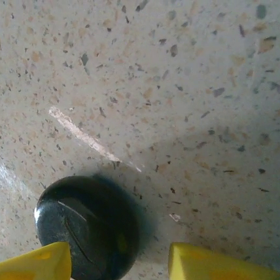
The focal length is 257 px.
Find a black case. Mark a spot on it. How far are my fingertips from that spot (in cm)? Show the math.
Where the fingertips would meet: pixel (119, 254), depth ≈ 9.3 cm
Black case: pixel (87, 229), depth ≈ 9.6 cm
Ahead = object depth - fingertip depth = 9.6 - 9.3 = 0.3 cm
Right of the fingertips ≈ -1.2 cm
Down from the fingertips ≈ -0.8 cm
Distance = √(ahead² + right² + down²) = √(0.3² + (-1.2)² + (-0.8)²) = 1.5 cm
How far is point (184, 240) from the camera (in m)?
0.099
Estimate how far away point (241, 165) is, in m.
0.080
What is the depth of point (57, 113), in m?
0.113
